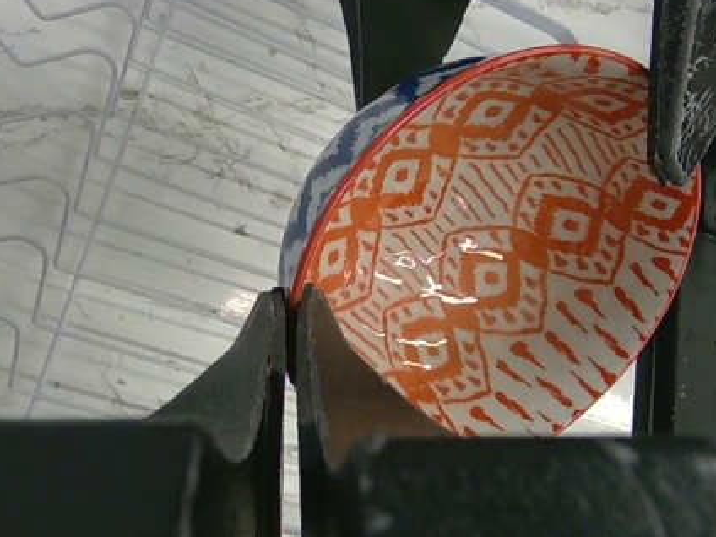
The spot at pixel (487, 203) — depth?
Roughly 7.6 inches

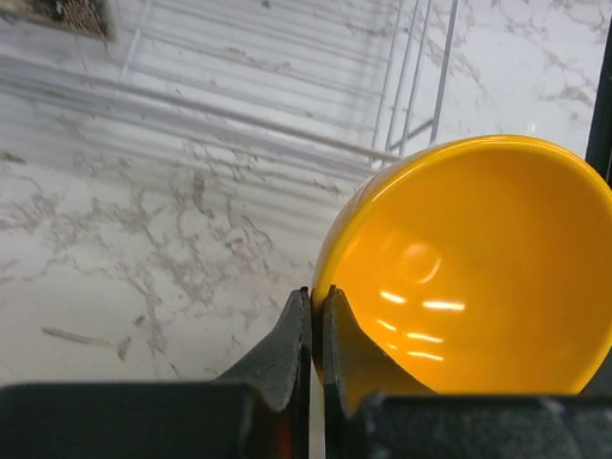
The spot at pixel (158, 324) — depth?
Roughly 13.3 inches

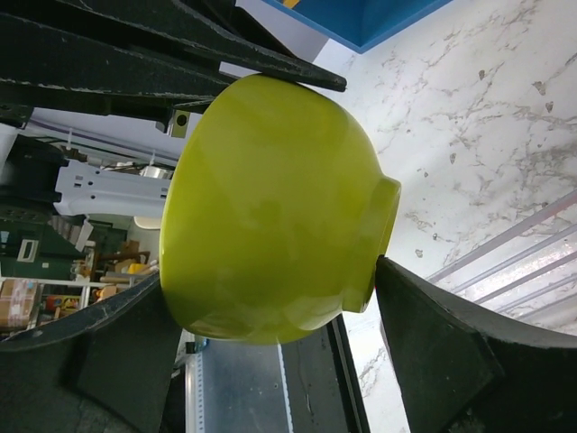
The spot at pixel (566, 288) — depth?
Roughly 10.2 inches

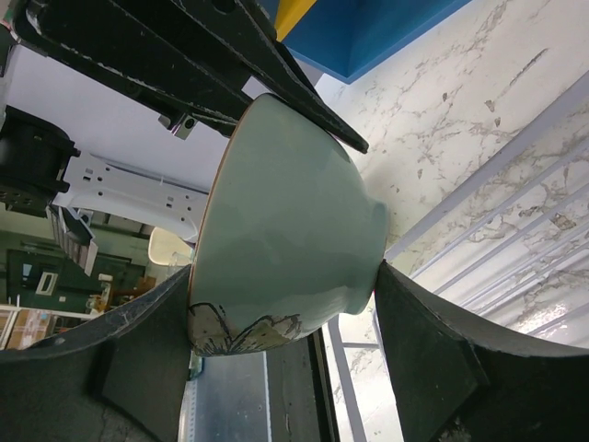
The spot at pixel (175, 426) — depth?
Roughly 4.3 inches

